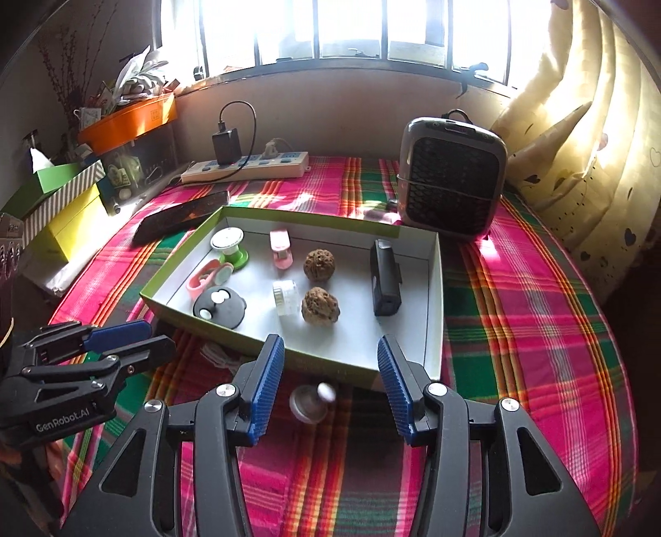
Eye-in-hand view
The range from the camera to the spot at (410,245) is 24 cm.
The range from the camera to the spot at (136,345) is 12 cm.
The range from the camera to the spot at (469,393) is 15 cm.
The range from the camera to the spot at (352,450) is 13 cm.
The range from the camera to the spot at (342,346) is 18 cm.
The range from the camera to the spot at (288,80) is 42 cm.
